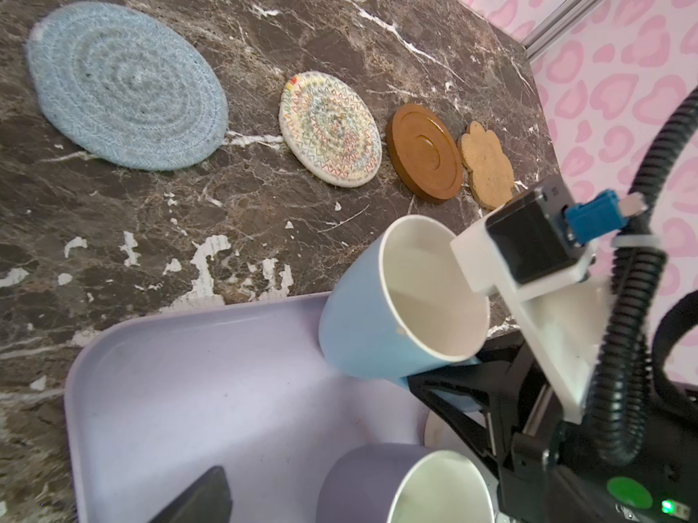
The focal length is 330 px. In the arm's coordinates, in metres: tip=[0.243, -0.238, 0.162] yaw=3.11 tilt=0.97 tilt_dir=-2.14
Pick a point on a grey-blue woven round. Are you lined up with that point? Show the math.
Grey-blue woven round: pixel (131, 95)
Spot straight below the gripper: (235, 448)
Gap right in the picture ≈ -0.091 m
Gap up in the picture ≈ 0.201 m
Picture right, in the arm's axes = (cos(yaw), sin(yaw)) = (cos(3.11), sin(3.11)) = (-1.000, 0.032)
Picture up, in the arm's axes = (-sin(yaw), cos(yaw)) = (-0.032, -1.000)
Move = gap right * picture right + gap up * picture up = -0.091 * (-1.000, 0.032) + 0.201 * (-0.032, -1.000) = (0.085, -0.204) m
Target = tip + move = (0.243, -0.238) + (0.085, -0.204) = (0.328, -0.442) m
Distance to move = sqrt(0.085^2 + (-0.204)^2) = 0.221 m
Lined up (within 0.02 m)? 0.221 >= 0.02, so no
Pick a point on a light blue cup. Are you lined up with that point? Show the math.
Light blue cup: pixel (392, 330)
Spot straight below the gripper: (235, 448)
Gap right in the picture ≈ 0.039 m
Gap up in the picture ≈ 0.056 m
Picture right, in the arm's axes = (cos(yaw), sin(yaw)) = (cos(3.11), sin(3.11)) = (-1.000, 0.032)
Picture up, in the arm's axes = (-sin(yaw), cos(yaw)) = (-0.032, -1.000)
Move = gap right * picture right + gap up * picture up = 0.039 * (-1.000, 0.032) + 0.056 * (-0.032, -1.000) = (-0.041, -0.055) m
Target = tip + move = (0.243, -0.238) + (-0.041, -0.055) = (0.202, -0.293) m
Distance to move = sqrt((-0.041)^2 + (-0.055)^2) = 0.069 m
Lined up (within 0.02 m)? 0.069 >= 0.02, so no
